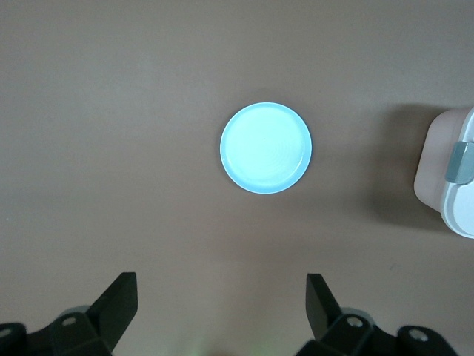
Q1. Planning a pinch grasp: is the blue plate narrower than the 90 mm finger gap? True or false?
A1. false

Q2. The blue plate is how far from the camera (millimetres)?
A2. about 592 mm

